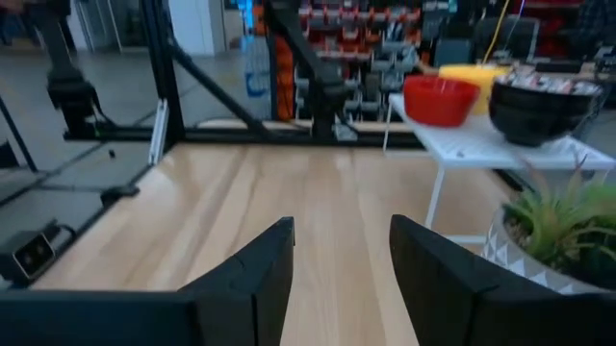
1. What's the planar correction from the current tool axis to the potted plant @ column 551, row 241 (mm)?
right: 185 and down: 83
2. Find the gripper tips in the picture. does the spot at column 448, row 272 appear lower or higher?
lower
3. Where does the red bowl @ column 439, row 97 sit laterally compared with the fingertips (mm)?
right: 187
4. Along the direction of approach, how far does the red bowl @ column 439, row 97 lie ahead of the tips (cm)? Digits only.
39.1
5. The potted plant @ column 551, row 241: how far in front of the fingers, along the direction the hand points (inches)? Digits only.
4.7
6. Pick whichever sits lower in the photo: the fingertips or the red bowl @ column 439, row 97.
the fingertips
